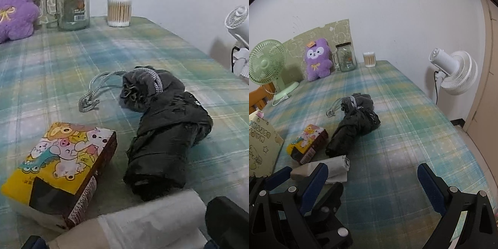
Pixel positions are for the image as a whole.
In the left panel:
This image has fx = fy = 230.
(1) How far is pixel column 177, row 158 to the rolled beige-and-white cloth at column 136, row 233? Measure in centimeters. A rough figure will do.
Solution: 6
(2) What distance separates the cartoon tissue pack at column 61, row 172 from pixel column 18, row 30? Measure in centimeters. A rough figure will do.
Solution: 45
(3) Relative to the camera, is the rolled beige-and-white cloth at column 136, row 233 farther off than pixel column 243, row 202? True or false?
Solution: False.
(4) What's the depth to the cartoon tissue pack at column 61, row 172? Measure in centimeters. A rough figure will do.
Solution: 13
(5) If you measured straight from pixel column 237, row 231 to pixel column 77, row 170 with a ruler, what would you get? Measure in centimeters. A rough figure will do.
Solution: 9
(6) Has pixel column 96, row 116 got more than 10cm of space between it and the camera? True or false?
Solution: True.
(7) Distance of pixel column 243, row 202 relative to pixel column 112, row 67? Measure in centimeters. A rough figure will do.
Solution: 24
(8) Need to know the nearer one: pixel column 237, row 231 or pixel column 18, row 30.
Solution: pixel column 237, row 231
